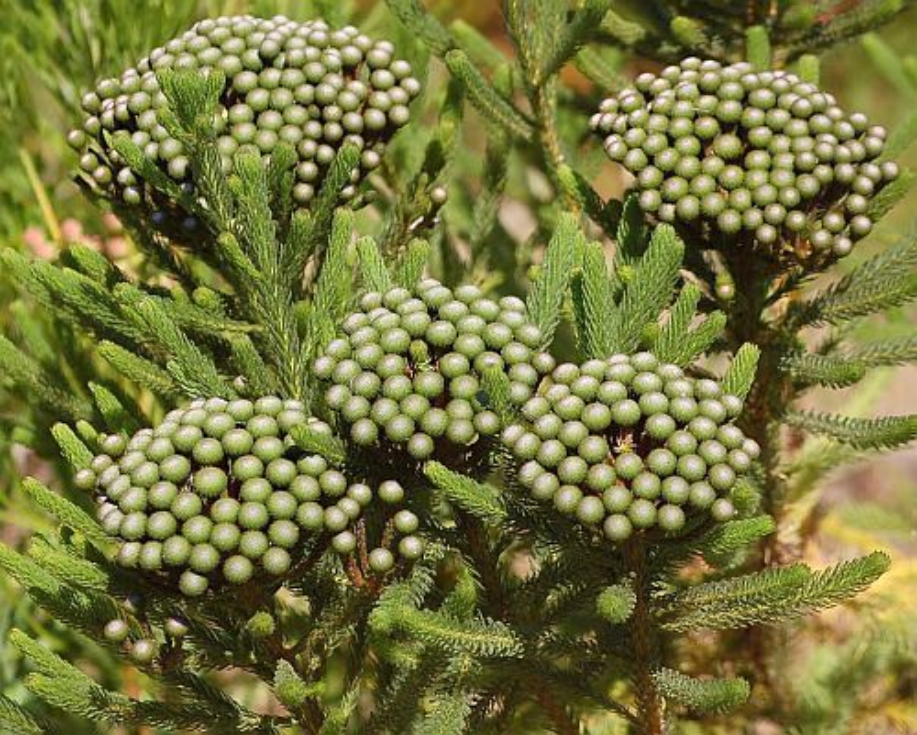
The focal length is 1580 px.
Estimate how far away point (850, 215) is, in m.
0.546
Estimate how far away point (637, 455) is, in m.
0.462
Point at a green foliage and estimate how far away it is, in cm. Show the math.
Location: (769, 594)
Opposite edges: (664, 616), (886, 569)
Size in pixels = √((886 − 664)² + (616 − 569)²) = 227 px
True size ≈ 6.9 cm
Distance = focal length × true size ÷ size in pixels = 1580 × 6.9 ÷ 227 = 48.0 cm
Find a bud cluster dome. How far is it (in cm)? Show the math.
Location: (252, 103)
Opposite edges: (72, 132), (413, 77)
Size in pixels = √((413 − 72)² + (132 − 77)²) = 345 px
True size ≈ 12.2 cm
Distance = focal length × true size ÷ size in pixels = 1580 × 12.2 ÷ 345 = 55.9 cm
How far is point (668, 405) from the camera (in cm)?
46.2
